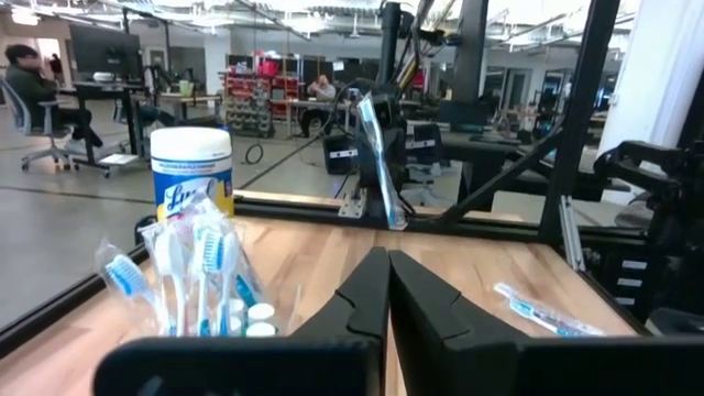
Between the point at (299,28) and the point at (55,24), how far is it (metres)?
2.39 m

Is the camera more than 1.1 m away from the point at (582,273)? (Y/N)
N

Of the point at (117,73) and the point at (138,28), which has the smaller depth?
the point at (117,73)

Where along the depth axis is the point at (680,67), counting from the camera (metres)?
2.27 m

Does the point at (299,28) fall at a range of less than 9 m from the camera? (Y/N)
Y

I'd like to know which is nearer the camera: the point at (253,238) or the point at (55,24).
the point at (253,238)

